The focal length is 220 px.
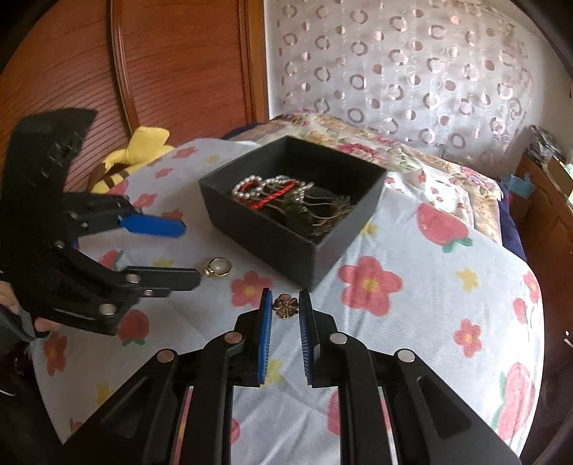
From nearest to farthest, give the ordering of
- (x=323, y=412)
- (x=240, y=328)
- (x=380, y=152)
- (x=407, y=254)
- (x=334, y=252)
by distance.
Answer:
(x=240, y=328), (x=323, y=412), (x=334, y=252), (x=407, y=254), (x=380, y=152)

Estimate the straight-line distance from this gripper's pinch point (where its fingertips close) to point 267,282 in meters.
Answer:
0.051

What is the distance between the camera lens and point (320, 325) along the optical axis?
3.56 inches

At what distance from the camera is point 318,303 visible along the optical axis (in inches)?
6.39

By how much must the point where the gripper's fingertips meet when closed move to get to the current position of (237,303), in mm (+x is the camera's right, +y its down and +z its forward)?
(-39, 12, 36)

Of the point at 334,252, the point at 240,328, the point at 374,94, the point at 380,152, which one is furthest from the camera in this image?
the point at 374,94

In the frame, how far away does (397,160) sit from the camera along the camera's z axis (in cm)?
89.6

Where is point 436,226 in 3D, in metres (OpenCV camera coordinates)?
(0.177, -0.017, 0.215)

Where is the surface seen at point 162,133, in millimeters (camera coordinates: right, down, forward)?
(-378, -331, 542)

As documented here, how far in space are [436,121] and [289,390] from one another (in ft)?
6.590

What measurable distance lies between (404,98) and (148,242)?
6.422 ft

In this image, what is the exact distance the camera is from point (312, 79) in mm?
1607

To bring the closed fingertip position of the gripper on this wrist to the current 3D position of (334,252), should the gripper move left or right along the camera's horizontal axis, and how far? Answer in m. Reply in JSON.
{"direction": "right", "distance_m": 0.035}

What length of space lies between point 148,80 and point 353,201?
2.973ft

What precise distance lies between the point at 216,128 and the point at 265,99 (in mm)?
1288

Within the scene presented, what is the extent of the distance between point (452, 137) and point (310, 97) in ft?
4.367

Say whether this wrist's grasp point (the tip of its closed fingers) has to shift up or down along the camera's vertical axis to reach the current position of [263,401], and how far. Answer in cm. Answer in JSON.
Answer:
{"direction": "down", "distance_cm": 6.6}

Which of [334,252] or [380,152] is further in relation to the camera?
[380,152]

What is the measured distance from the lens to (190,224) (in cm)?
22.8

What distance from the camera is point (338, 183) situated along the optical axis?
227mm

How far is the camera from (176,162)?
345 millimetres

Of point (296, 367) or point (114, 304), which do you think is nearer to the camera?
point (114, 304)

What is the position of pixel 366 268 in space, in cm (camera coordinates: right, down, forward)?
(7.0, 2.4, 18.3)

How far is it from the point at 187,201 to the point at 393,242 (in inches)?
9.60

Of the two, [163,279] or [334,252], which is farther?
[334,252]

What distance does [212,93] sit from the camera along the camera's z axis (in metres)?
0.864

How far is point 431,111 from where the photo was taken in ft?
4.125
